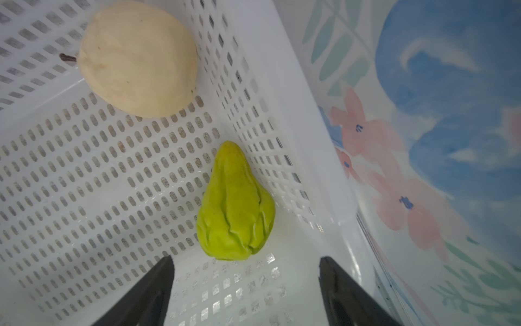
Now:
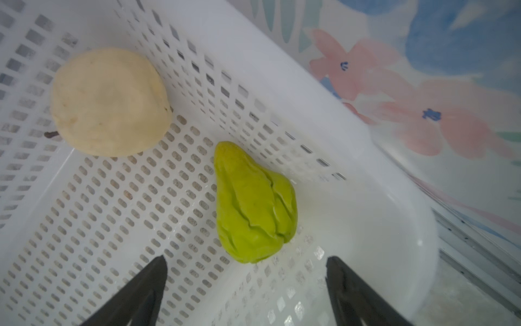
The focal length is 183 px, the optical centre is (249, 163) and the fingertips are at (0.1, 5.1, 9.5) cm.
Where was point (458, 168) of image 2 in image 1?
[406, 248]
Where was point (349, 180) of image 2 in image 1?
[324, 234]
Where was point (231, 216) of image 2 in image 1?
[216, 216]
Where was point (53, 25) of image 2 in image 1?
out of view
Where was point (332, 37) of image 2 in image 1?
[360, 102]
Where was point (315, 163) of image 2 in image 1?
[305, 207]
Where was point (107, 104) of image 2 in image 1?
[141, 67]
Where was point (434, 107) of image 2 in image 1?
[411, 199]
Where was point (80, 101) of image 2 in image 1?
[116, 52]
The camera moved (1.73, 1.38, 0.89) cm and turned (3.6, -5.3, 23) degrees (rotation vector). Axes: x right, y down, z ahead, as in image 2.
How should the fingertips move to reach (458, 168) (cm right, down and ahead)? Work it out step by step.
Same point in image 1: (406, 248)
Lens distortion: small, but non-square pixels can throw off triangulation
Depth by eye ≈ 13.8 cm
Right of the camera = (x - centre x) · depth / focal length = (458 - 249) · 13.8 / 183 = 15.8 cm
Down from the camera = (y - centre y) · depth / focal length = (168 - 163) · 13.8 / 183 = 0.4 cm
Offset = (right, down, depth) - fingertips = (15.8, 0.4, 13.8) - (0.1, 5.1, 9.5) = (15.7, -4.7, 4.3) cm
Would closing now pinch that exact spot? no
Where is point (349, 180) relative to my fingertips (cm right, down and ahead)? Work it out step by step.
Same point in image 1: (324, 234)
Lens distortion: small, but non-square pixels can throw off triangulation
Depth by eye ≈ 9.4 cm
Right of the camera = (x - centre x) · depth / focal length = (349 - 249) · 9.4 / 183 = 5.1 cm
Down from the camera = (y - centre y) · depth / focal length = (180 - 163) · 9.4 / 183 = 0.9 cm
Offset = (right, down, depth) - fingertips = (5.1, 0.9, 9.4) - (0.1, 5.1, 9.5) = (5.0, -4.2, -0.1) cm
Would closing now pinch that exact spot? no
